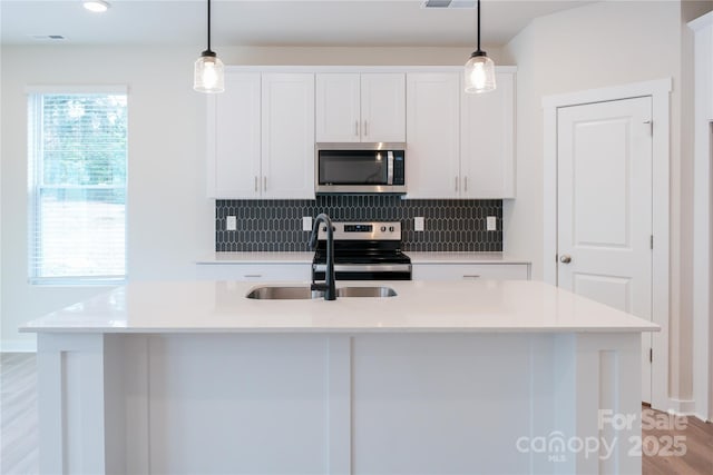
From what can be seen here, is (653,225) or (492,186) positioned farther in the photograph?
(492,186)

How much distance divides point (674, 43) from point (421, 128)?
1678 millimetres

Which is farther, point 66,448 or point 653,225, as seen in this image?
point 653,225

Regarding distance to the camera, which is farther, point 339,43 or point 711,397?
point 339,43

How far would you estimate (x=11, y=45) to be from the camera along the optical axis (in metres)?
4.14

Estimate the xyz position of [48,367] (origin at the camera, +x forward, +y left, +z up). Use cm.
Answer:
(166, 101, -43)

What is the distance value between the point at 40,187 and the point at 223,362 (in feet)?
11.1

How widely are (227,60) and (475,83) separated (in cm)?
267

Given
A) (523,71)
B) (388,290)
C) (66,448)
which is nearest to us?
(66,448)

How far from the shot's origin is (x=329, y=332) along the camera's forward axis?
5.23 ft

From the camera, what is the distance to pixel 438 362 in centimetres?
184

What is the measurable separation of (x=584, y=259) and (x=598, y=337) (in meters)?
1.88

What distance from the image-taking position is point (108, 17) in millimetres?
3549

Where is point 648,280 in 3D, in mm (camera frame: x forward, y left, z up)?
(3119, -1803, -268)

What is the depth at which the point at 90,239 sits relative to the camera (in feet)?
14.0

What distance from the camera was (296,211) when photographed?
4.26m

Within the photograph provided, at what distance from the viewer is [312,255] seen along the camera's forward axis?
4020 mm

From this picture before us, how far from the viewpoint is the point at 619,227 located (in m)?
3.23

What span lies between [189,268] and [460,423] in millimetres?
3006

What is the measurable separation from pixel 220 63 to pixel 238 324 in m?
1.19

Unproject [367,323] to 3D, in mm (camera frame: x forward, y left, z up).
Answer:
(1631, -34, -277)

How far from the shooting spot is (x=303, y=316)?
1747 mm

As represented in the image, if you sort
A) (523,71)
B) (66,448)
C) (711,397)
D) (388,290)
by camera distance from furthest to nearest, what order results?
(523,71) > (711,397) > (388,290) > (66,448)
